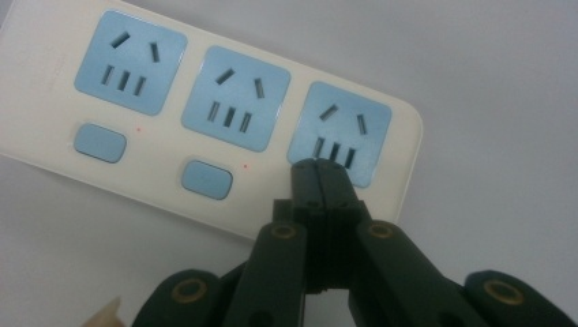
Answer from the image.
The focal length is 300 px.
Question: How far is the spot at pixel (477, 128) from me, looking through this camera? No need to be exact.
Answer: About 15 cm

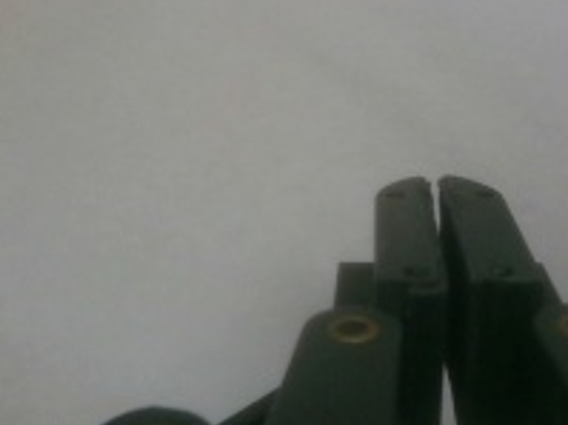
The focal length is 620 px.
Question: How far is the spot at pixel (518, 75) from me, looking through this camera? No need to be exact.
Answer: About 16 cm

